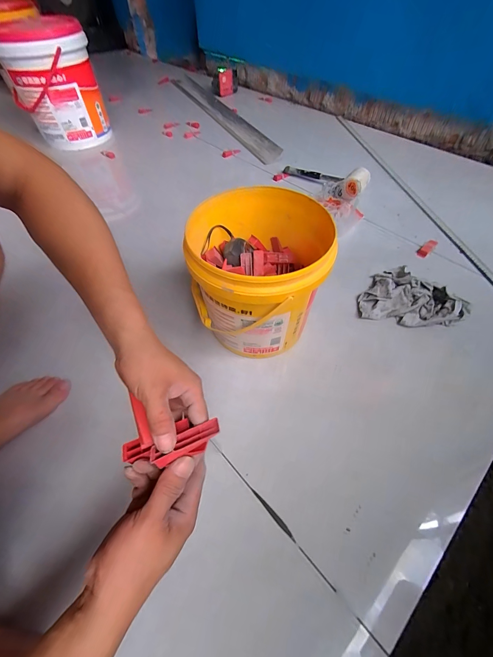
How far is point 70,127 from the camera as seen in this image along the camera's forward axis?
3.538 ft

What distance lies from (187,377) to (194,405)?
1.22 inches

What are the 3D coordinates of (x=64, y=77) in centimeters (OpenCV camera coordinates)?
(-62.0, -85.6, 96.0)

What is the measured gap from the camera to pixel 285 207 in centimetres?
51.8

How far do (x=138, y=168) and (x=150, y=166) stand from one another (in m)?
0.055

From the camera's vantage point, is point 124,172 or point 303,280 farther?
point 124,172

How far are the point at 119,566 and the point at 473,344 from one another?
69.8 centimetres

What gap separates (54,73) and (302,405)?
131.8 cm

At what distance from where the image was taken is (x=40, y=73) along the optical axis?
93.5 centimetres

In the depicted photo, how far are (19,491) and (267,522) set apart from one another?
41.4 cm

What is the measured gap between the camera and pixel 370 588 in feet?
1.223

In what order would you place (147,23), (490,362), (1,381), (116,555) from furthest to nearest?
(147,23), (1,381), (490,362), (116,555)

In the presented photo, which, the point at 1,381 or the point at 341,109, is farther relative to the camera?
the point at 341,109

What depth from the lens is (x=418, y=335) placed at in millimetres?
609

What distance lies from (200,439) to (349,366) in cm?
37.9

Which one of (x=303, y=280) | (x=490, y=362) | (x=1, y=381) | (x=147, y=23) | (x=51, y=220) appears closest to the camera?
(x=51, y=220)

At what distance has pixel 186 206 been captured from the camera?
3.978 ft

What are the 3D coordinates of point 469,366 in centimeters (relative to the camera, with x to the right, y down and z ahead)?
(43.8, 7.5, 55.1)

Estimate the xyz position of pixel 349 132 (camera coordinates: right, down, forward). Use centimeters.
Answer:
(47.1, -89.6, 128.7)

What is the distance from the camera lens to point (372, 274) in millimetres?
734

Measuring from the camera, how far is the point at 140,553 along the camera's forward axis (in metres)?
0.234

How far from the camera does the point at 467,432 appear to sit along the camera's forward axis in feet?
1.574

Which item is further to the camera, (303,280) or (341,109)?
(341,109)
